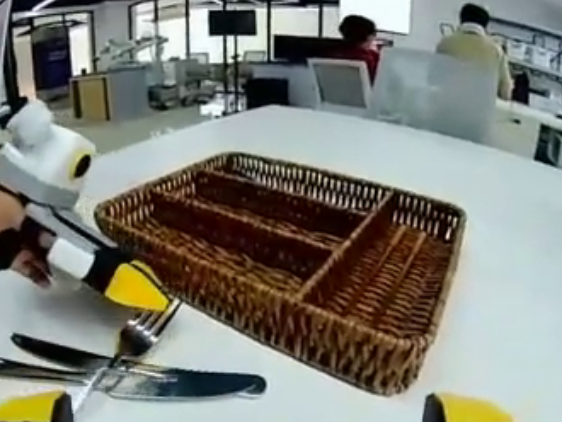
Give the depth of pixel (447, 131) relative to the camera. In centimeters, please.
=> roughly 108.4 cm
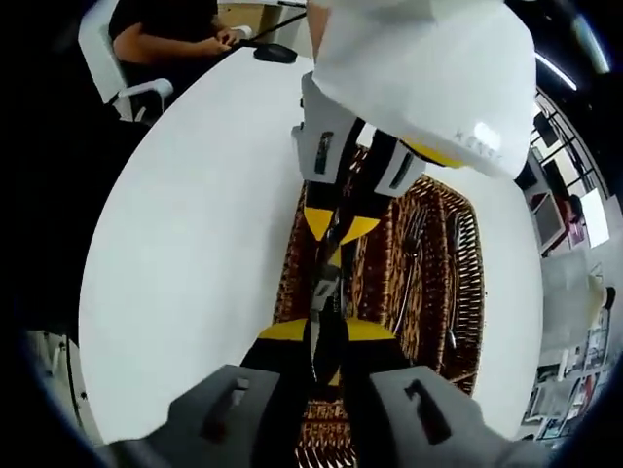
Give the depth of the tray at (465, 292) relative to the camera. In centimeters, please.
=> roughly 23.0 cm
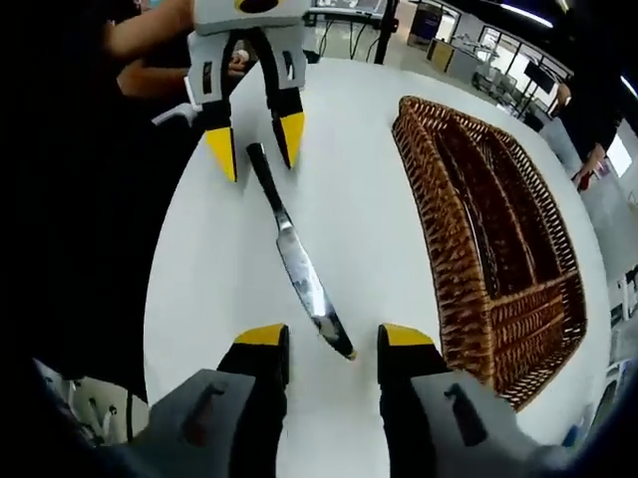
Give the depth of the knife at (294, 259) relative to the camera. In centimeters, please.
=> roughly 15.2 cm
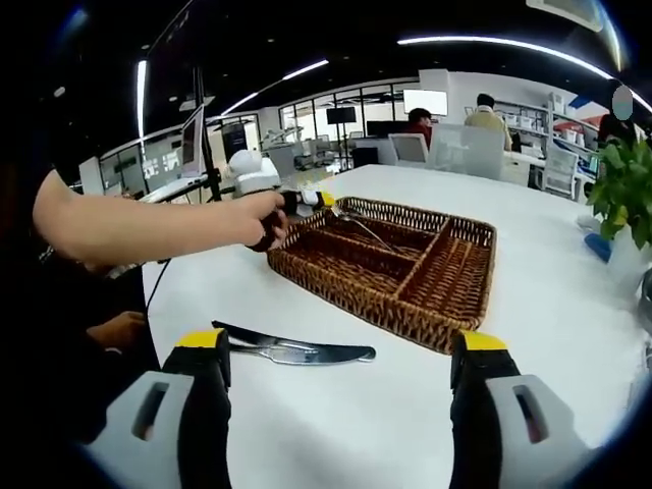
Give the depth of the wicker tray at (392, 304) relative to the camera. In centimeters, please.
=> roughly 21.0 cm
